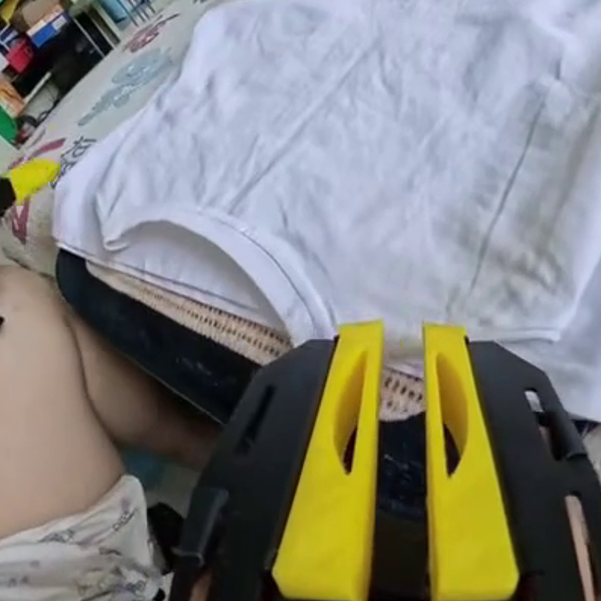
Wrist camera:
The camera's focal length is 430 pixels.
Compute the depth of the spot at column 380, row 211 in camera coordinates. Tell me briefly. The z-distance from the camera to the spot at column 380, row 211 is 0.329 meters.
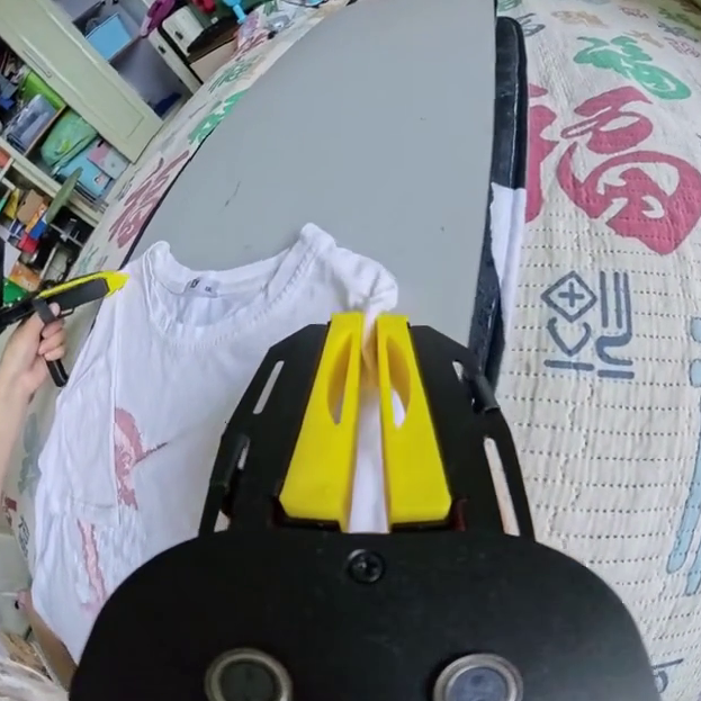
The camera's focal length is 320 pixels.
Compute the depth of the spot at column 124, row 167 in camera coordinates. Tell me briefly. The z-distance from the camera to the spot at column 124, row 167 is 2.217 meters.
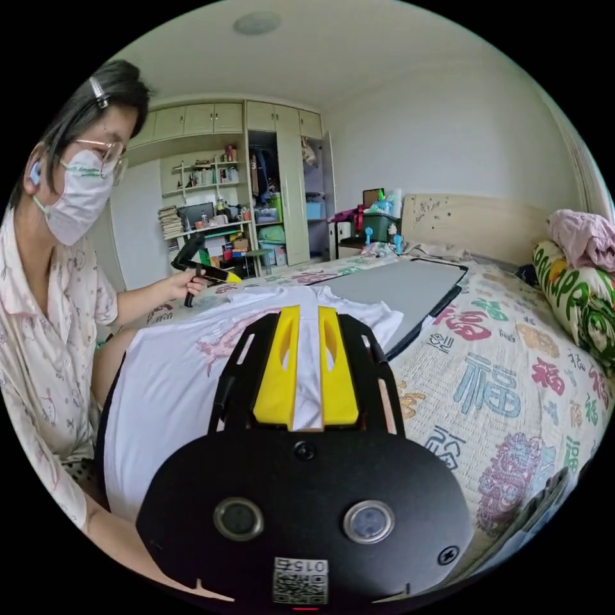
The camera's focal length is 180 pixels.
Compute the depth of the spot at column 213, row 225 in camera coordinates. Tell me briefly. The z-distance from the camera to the spot at column 213, row 225 is 2.621 meters.
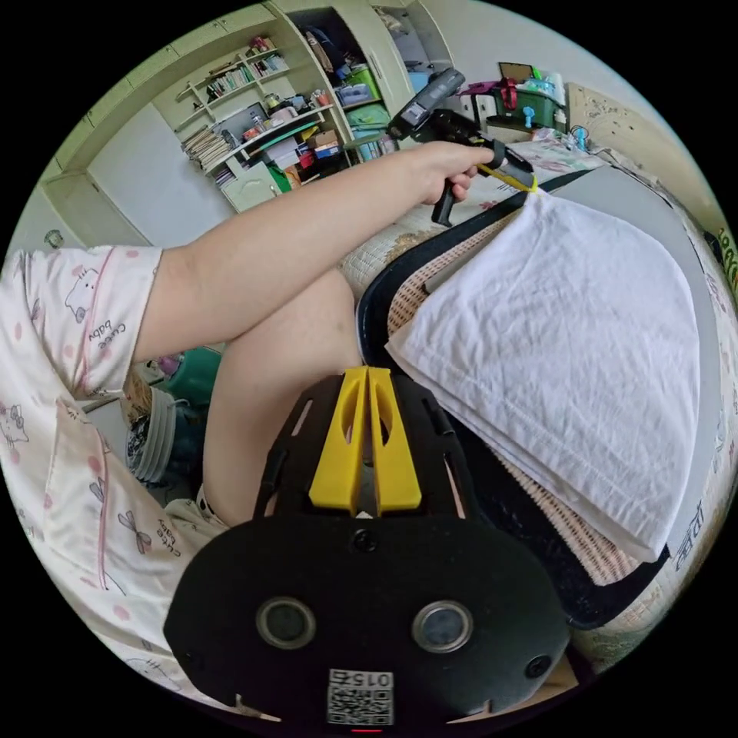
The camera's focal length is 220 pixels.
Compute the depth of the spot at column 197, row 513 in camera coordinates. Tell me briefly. The z-distance from the camera to the spot at column 197, row 513 is 0.238 meters.
